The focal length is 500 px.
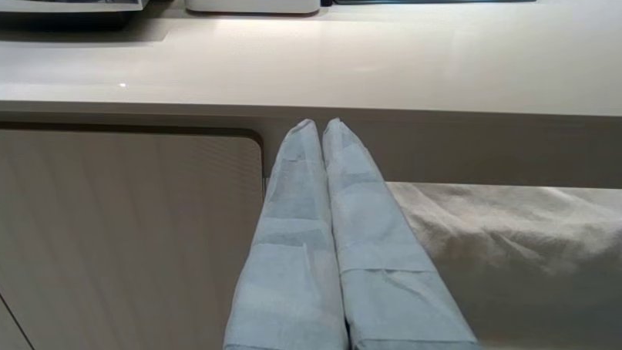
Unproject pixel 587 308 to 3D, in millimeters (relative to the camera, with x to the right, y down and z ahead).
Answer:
(449, 217, 845)

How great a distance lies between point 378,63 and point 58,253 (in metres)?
0.48

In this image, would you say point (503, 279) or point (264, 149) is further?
point (503, 279)

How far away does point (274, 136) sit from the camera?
0.53 metres

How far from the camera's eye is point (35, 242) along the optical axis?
638mm

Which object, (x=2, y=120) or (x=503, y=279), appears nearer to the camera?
(x=2, y=120)

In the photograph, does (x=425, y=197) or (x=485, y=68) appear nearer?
(x=485, y=68)

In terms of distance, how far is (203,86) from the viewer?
529 mm

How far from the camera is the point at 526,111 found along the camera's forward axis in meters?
0.51

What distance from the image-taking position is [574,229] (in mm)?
828

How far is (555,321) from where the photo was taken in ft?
2.81

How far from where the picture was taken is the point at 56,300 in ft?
2.38

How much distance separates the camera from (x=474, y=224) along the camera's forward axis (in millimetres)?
831

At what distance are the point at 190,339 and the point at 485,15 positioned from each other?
651 mm

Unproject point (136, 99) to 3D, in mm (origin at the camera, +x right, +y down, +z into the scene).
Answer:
(-183, -79, 507)

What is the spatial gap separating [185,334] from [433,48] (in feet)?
1.84

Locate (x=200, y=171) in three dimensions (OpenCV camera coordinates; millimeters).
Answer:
(-124, -4, 553)

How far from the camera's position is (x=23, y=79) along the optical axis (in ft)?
1.74

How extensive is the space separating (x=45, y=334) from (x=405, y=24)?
0.73 m

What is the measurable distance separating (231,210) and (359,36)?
27.0 centimetres

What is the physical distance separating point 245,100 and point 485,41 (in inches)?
12.57
